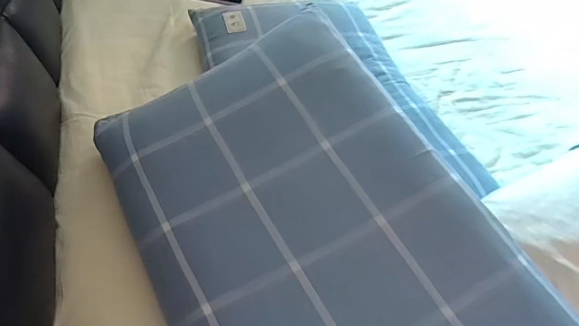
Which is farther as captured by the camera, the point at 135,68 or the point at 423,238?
the point at 135,68

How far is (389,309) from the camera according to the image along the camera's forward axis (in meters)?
0.515

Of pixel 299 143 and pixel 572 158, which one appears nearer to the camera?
pixel 299 143

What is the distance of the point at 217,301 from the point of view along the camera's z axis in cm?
50.9

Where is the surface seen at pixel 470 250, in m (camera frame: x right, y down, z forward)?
(0.208, 0.101, 0.535)

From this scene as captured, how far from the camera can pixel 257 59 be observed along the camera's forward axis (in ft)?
2.080

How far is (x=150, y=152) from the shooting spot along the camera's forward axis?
0.585 meters

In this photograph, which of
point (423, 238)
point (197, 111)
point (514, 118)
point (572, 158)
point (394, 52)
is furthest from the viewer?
point (394, 52)

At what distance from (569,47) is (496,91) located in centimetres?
32.2

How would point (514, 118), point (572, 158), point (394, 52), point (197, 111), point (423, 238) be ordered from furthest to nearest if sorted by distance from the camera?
point (394, 52)
point (514, 118)
point (572, 158)
point (197, 111)
point (423, 238)

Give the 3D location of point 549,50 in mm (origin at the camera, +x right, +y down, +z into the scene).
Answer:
(648, -287, 1152)

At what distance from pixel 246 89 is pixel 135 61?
1.197 feet

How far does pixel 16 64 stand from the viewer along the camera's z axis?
60.6cm

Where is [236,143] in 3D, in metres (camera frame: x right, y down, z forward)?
(-0.077, -0.029, 0.586)

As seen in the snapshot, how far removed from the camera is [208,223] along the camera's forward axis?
545mm

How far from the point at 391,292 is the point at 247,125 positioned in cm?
28.1

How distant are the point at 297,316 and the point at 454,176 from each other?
26.8 cm

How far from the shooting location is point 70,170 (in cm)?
65.0

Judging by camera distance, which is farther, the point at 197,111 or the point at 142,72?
the point at 142,72

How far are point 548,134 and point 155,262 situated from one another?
0.802 m

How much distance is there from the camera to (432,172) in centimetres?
57.1

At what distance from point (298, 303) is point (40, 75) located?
571mm

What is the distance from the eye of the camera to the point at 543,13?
1.189 metres
